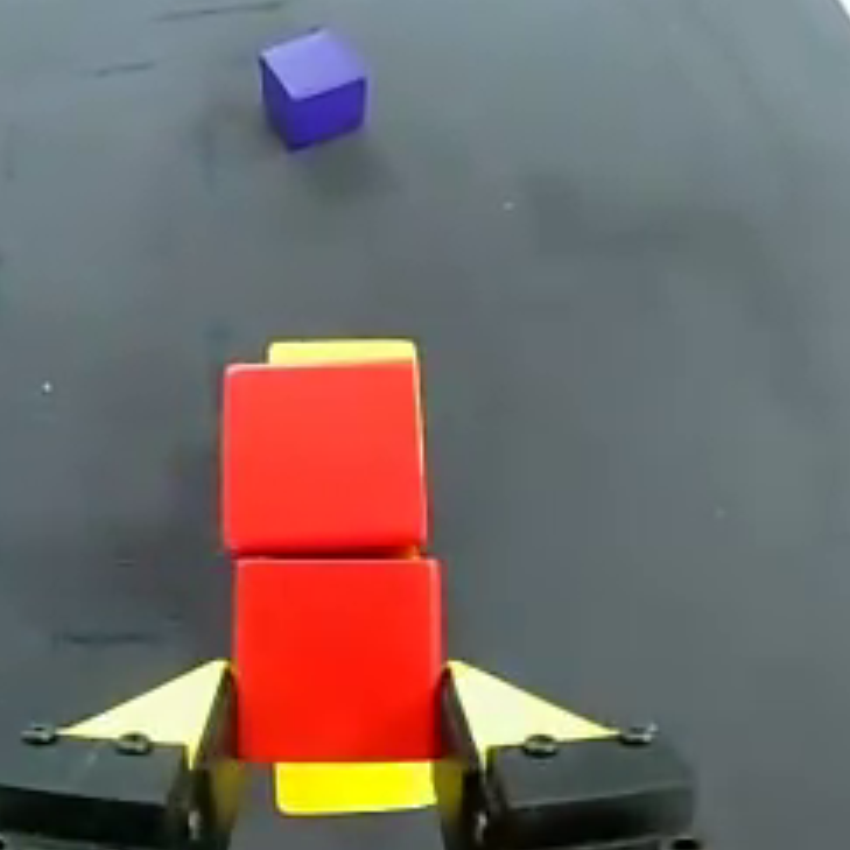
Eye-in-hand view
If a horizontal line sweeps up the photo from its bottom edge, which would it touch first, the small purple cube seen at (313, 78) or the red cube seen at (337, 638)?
the red cube
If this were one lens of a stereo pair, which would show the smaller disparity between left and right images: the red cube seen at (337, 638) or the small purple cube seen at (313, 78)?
the small purple cube
